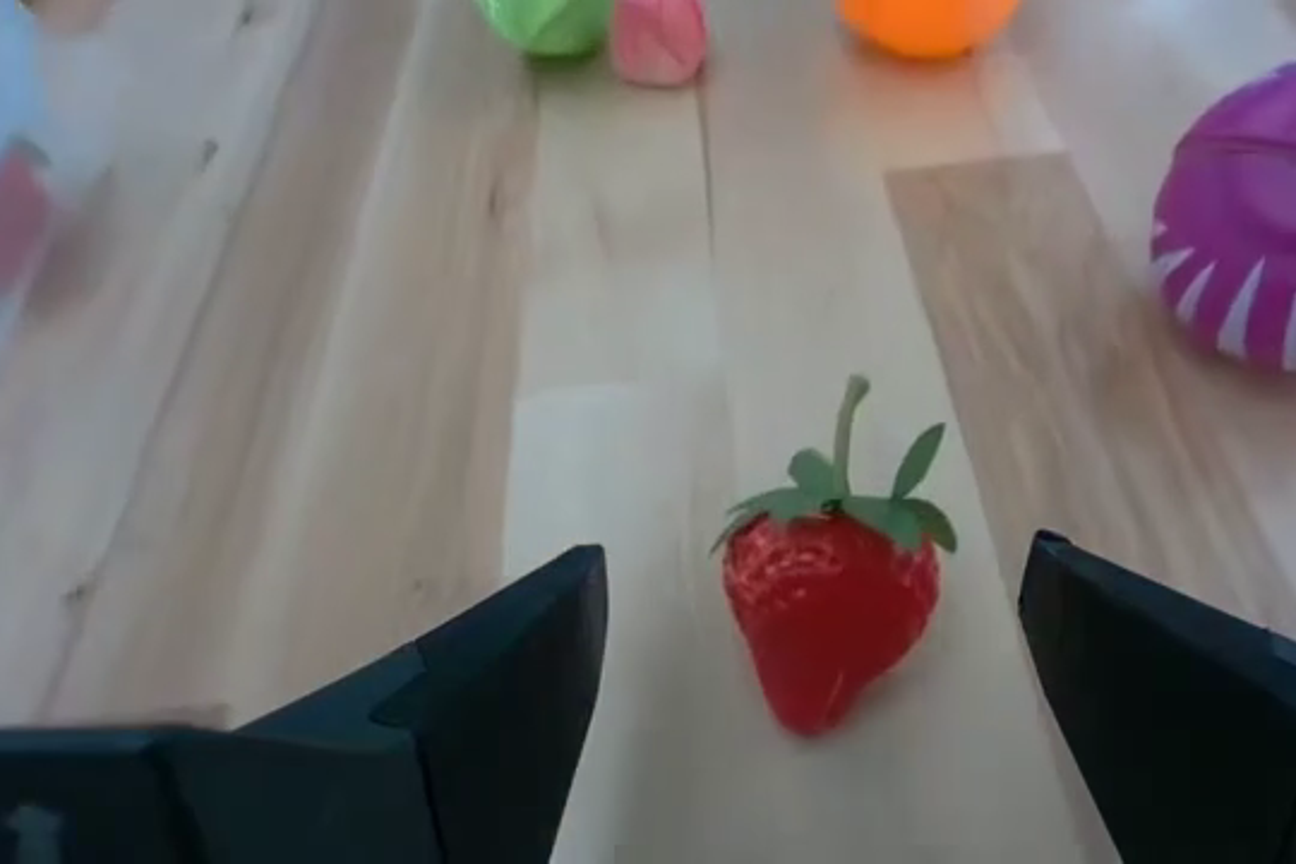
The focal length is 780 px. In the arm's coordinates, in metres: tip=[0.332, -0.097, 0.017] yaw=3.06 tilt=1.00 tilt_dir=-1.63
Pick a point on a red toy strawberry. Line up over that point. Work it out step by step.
Red toy strawberry: at (829, 555)
Where the gripper would land: (809, 576)
Gap right in the picture ≈ 0.003 m
Gap up in the picture ≈ 0.000 m
Picture right, in the arm's axes = (cos(yaw), sin(yaw)) = (cos(3.06), sin(3.06)) = (-0.997, 0.082)
Picture up, in the arm's axes = (-sin(yaw), cos(yaw)) = (-0.082, -0.997)
Move = gap right × picture right + gap up × picture up = 0.003 × (-0.997, 0.082) + 0.000 × (-0.082, -0.997) = (-0.003, 0.000) m
Goal = tip + move = (0.332, -0.097) + (-0.003, 0.000) = (0.329, -0.097) m
Distance to move = √((-0.003)² + 0.000²) = 0.003 m
Lined up before the move (within 0.02 m)? 0.003 < 0.02, so yes
